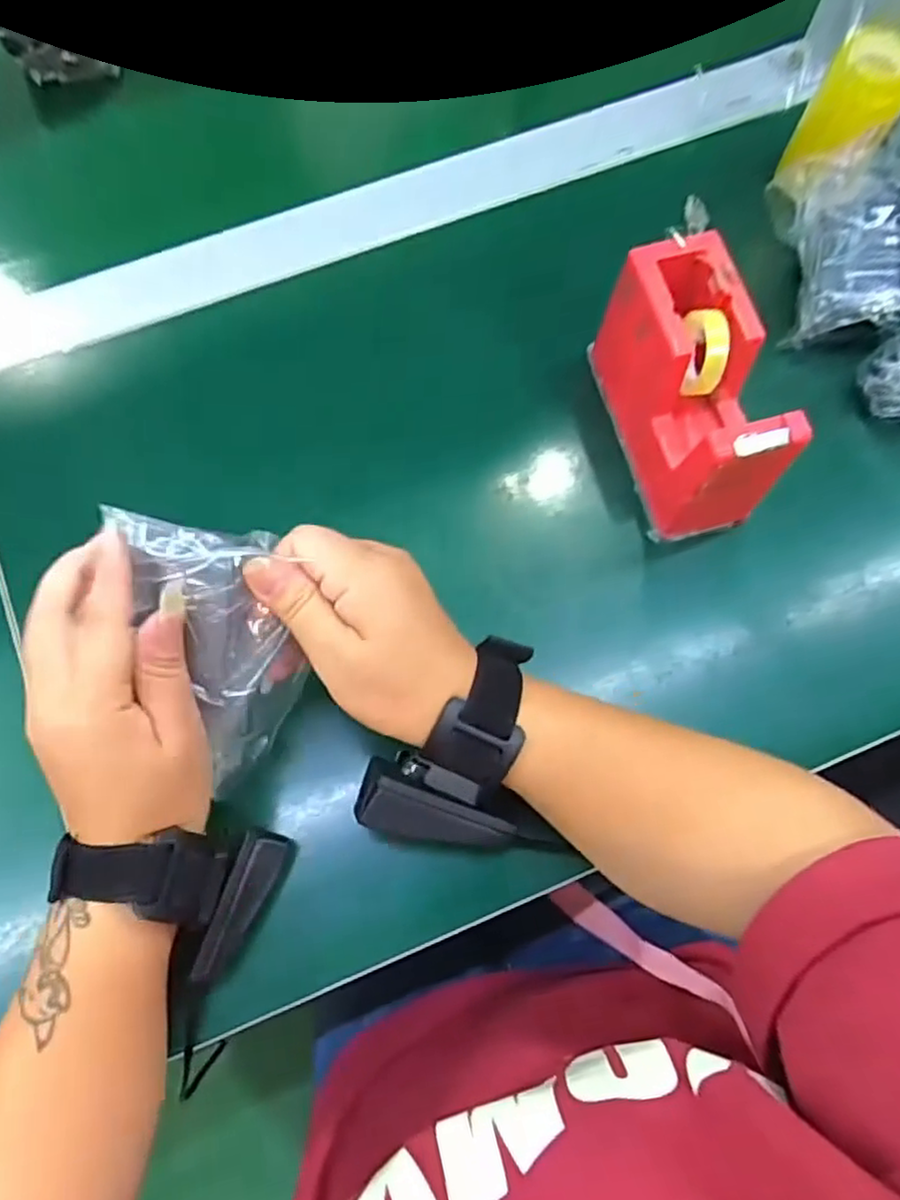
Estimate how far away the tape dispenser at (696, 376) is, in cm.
36.2
